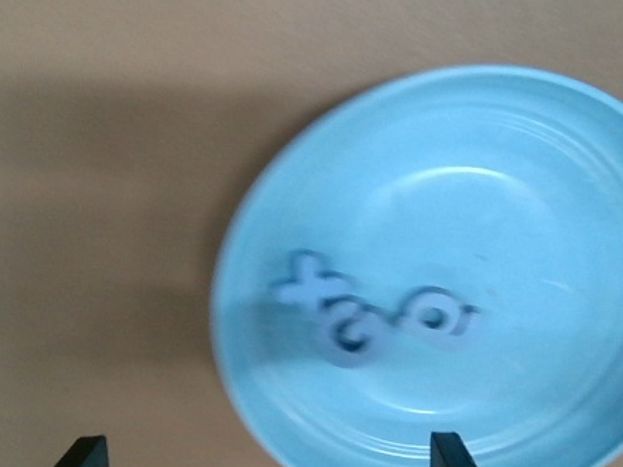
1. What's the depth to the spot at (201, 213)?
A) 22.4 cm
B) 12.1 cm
A
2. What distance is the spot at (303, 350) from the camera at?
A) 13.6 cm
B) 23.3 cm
B
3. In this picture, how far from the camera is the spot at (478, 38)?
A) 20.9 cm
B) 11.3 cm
A
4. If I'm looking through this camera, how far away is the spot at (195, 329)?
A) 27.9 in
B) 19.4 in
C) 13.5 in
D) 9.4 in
D
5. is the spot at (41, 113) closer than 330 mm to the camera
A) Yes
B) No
A
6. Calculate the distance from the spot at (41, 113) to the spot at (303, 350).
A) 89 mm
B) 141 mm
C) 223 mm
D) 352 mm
B
